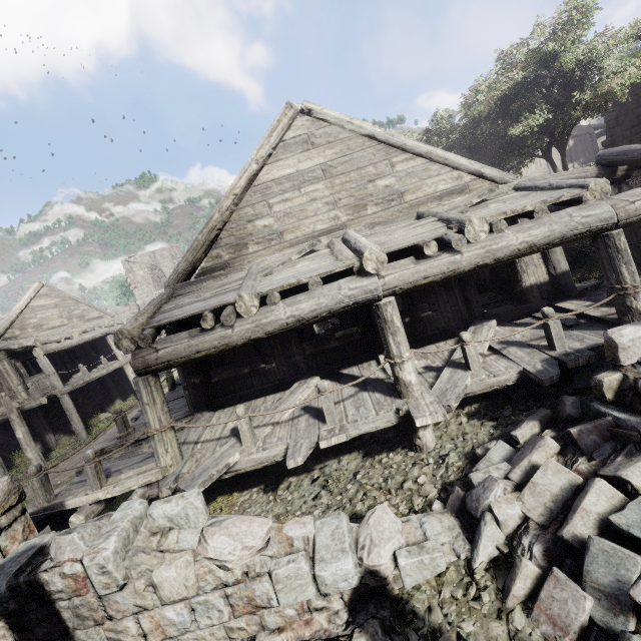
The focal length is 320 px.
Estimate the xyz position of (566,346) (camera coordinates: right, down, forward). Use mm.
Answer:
(4339, 451, 5656)

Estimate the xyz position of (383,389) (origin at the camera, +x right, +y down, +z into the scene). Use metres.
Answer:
(1.22, 1.34, 6.24)

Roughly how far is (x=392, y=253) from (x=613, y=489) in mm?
5658

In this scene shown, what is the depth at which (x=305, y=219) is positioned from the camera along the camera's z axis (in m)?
7.66

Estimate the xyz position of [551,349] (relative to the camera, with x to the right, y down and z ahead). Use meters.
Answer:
(4.18, 0.52, 5.81)

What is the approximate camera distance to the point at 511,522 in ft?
12.0

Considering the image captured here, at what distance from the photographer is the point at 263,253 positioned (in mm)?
7828

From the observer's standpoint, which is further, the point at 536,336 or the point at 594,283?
the point at 594,283

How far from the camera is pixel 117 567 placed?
3.41m

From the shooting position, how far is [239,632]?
371 centimetres

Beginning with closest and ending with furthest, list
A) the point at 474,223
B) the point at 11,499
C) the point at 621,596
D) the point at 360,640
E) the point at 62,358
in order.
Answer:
the point at 621,596 < the point at 360,640 < the point at 11,499 < the point at 474,223 < the point at 62,358

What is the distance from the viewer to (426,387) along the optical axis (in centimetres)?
572

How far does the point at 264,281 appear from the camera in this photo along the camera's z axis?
19.9ft

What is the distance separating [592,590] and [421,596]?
1652 millimetres

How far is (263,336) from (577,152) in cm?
3990

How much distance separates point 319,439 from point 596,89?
1890 centimetres

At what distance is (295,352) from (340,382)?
4.39ft

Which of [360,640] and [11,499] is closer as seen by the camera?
[360,640]

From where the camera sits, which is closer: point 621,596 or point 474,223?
point 621,596

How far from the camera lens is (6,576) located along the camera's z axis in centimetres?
343

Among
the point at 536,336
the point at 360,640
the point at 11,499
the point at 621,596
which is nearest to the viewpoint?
the point at 621,596

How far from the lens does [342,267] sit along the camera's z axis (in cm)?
554

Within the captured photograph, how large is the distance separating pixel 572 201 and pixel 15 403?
22.4 meters
